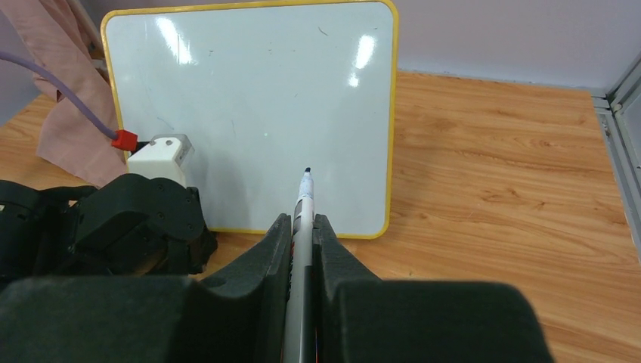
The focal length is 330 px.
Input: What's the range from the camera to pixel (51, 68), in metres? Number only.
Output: 0.43
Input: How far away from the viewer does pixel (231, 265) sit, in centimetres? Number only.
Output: 9
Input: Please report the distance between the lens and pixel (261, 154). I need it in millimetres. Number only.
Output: 399
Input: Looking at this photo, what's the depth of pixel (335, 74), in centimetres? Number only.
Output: 36
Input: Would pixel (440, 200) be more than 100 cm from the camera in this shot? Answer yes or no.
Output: No.
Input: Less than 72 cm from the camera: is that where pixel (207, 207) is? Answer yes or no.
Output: Yes.
